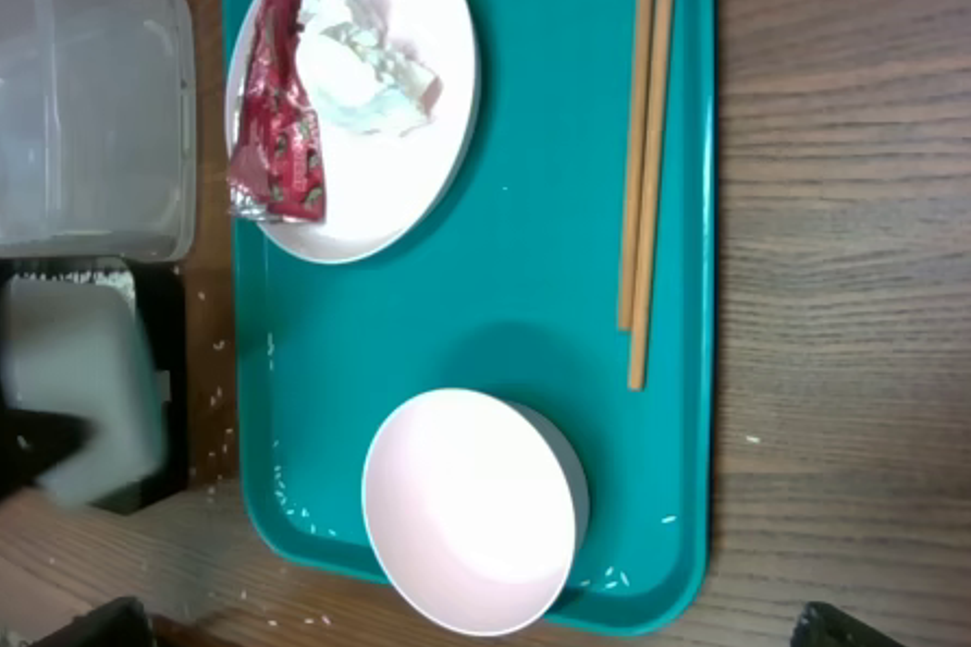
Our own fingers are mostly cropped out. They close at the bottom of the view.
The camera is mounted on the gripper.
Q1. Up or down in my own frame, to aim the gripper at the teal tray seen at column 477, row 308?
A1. Down

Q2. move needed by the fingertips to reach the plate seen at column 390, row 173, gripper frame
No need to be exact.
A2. 46 millimeters left, 12 millimeters up, 338 millimeters forward

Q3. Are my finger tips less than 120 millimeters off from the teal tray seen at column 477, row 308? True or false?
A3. False

